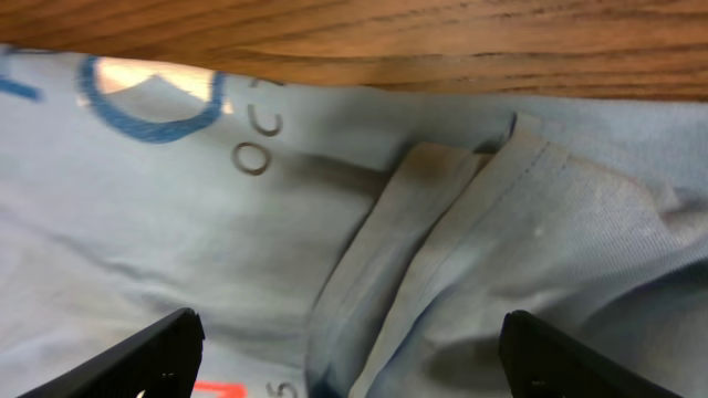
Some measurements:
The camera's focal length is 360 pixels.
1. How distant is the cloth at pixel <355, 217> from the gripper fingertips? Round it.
5 cm
